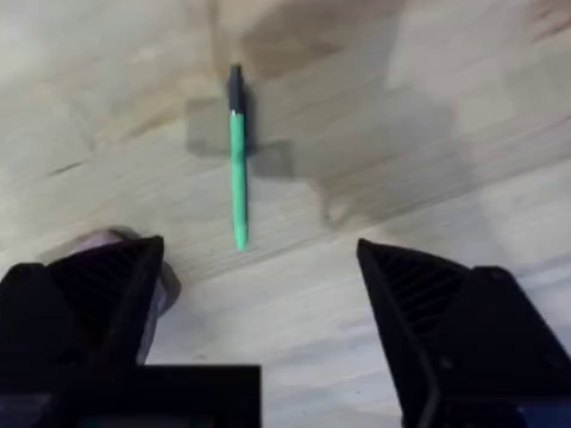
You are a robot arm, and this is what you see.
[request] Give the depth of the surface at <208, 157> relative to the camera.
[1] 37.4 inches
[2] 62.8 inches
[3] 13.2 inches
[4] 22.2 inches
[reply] [3]
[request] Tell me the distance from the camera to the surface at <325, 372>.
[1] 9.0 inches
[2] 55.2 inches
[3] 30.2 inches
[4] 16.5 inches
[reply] [4]
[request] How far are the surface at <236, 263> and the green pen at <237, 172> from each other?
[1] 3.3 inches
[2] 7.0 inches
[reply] [1]
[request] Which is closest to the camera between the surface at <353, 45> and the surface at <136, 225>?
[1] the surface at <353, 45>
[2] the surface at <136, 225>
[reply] [1]
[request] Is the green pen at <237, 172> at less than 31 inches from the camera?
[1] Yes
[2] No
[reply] [1]
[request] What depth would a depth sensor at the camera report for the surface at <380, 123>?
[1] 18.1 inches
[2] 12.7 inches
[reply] [2]
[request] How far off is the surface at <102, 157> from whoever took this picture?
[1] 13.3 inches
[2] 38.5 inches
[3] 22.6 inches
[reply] [1]
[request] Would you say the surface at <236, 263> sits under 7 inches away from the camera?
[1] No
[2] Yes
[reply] [1]
